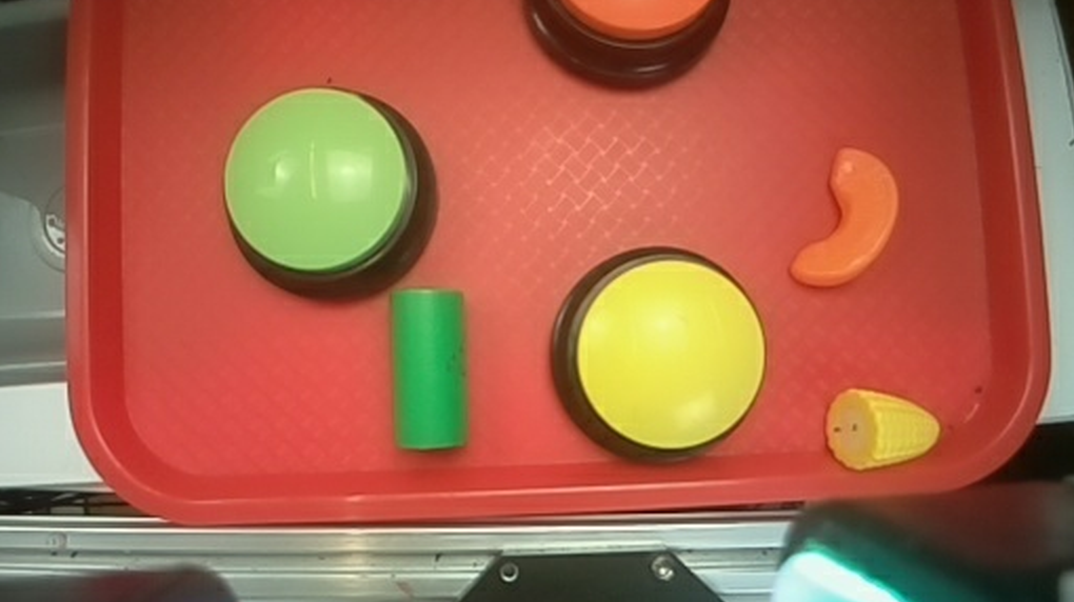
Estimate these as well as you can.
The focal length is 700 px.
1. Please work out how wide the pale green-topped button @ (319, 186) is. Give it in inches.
About 2.9 in.
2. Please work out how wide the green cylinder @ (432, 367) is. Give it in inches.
About 1.1 in.
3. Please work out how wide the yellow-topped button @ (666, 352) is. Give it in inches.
About 2.8 in.
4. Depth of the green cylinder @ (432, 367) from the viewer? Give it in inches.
About 10.7 in.
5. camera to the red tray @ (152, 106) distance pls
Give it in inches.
About 11.7 in.
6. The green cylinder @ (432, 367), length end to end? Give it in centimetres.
About 6.3 cm.
